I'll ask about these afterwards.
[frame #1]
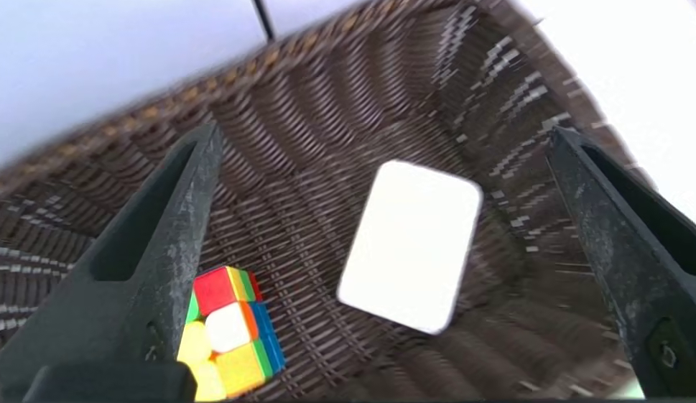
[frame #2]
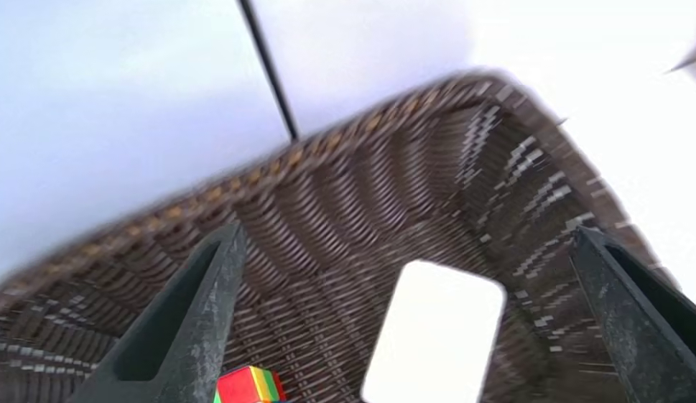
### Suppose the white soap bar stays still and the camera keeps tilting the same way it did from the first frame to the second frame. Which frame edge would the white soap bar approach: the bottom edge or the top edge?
The bottom edge

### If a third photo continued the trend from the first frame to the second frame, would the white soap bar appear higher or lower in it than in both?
Lower

